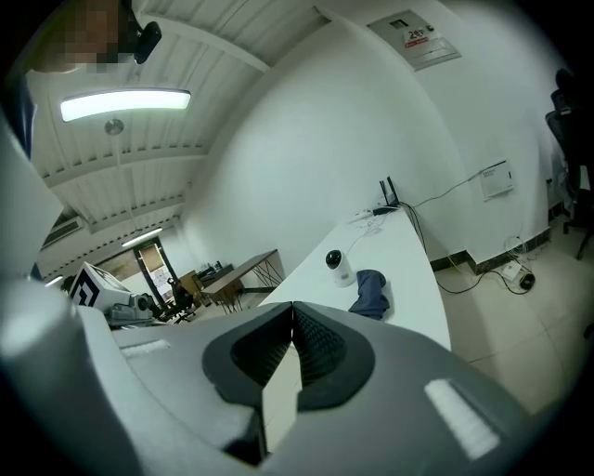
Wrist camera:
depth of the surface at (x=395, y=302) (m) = 0.241
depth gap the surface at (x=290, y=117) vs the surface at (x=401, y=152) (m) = 0.319
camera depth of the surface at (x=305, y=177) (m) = 1.310
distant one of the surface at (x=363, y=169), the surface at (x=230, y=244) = surface at (x=230, y=244)
